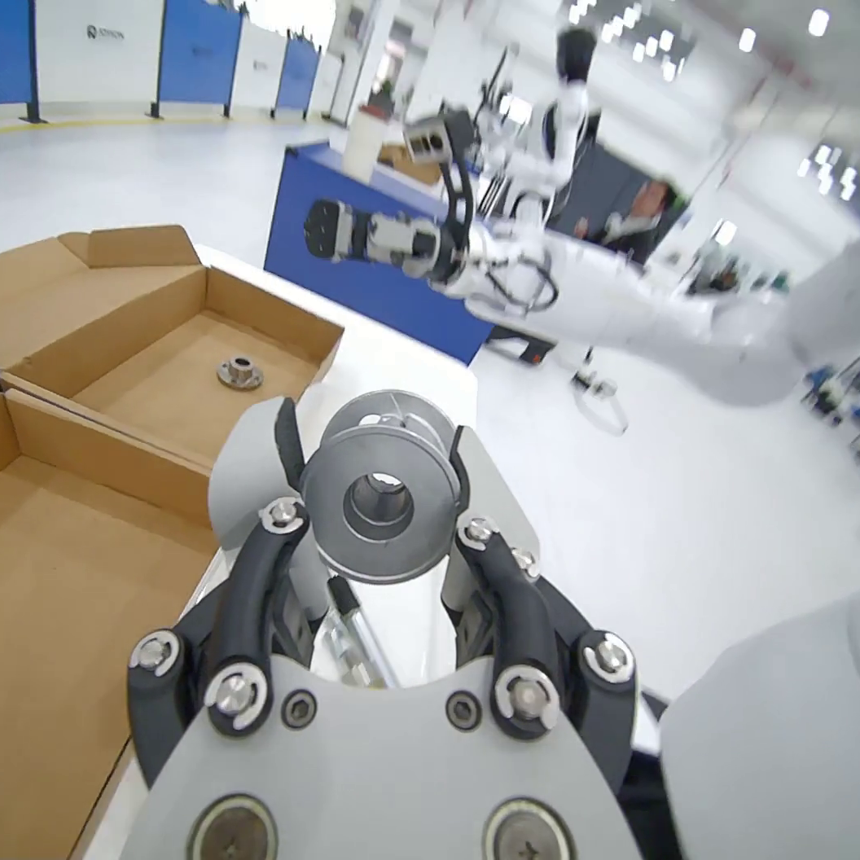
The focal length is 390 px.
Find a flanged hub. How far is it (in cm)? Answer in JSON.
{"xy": [237, 376], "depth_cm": 47.5}
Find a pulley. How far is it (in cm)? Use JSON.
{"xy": [379, 505], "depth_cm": 11.8}
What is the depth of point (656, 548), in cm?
173.3
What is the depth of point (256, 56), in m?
3.796
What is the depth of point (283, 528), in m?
0.088
